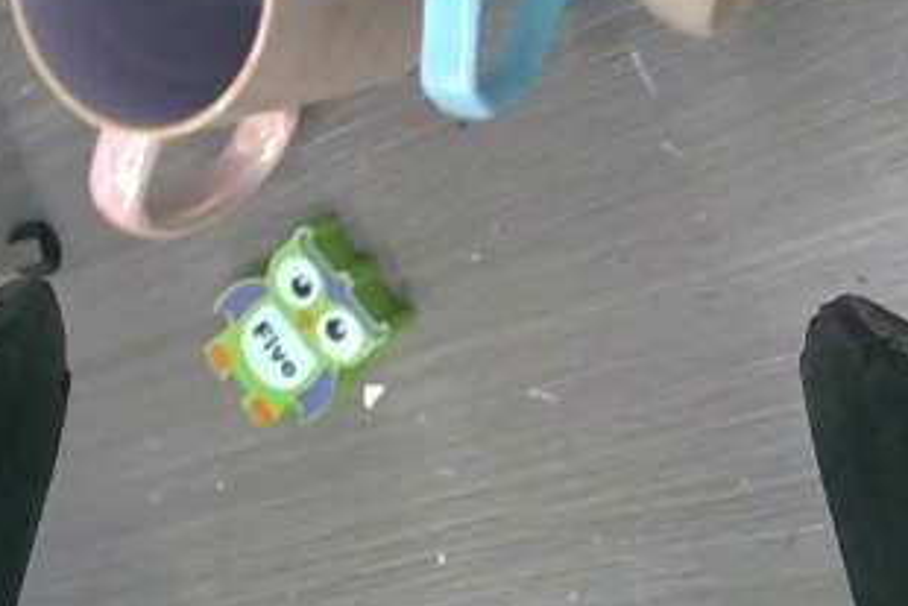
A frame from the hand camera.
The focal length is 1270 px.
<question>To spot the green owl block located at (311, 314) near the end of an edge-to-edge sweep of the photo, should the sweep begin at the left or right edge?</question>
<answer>Right</answer>
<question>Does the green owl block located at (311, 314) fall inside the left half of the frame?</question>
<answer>Yes</answer>
